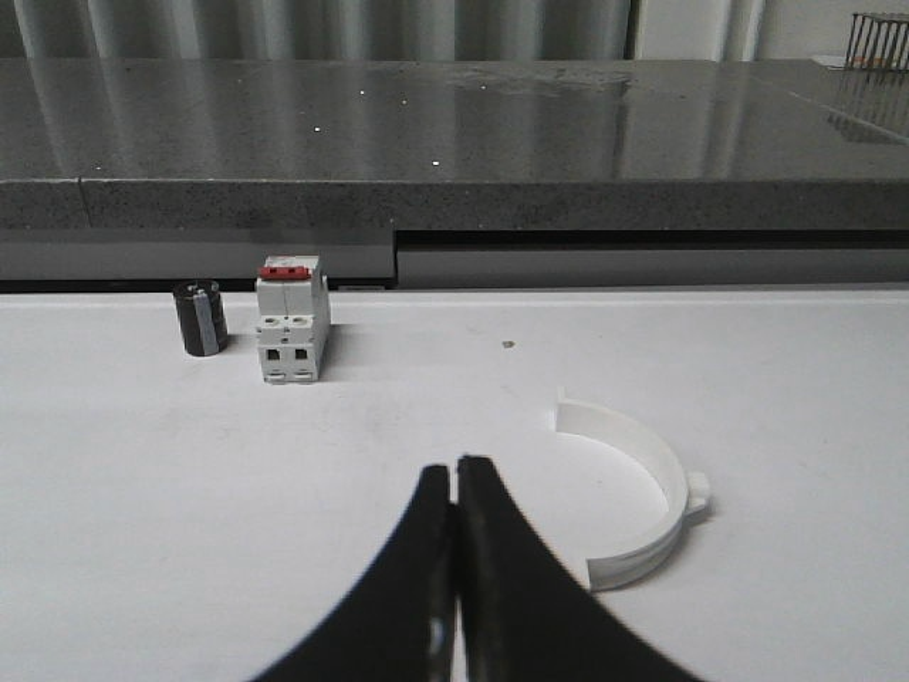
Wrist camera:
1. In which lateral direction, left or right, does the dark cylinder sit relative to the gripper?
The dark cylinder? left.
2. Advance the TCP 47 centimetres along its approach direction: would it remain short of the dark cylinder? Write 1 for yes and 0 for no.
0
